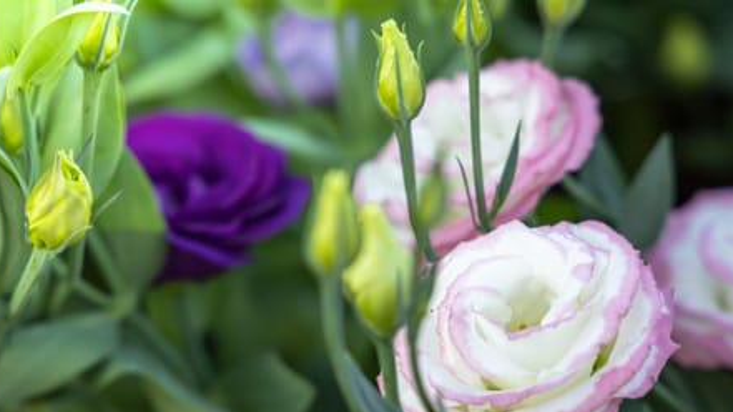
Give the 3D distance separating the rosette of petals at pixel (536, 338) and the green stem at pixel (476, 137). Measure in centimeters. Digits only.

5.9

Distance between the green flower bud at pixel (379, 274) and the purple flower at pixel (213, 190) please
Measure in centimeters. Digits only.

19.3

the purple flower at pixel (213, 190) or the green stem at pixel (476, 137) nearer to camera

green stem

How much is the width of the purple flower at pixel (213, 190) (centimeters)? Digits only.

5.4

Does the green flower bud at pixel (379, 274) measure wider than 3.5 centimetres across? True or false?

False

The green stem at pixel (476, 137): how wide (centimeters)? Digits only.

0.2

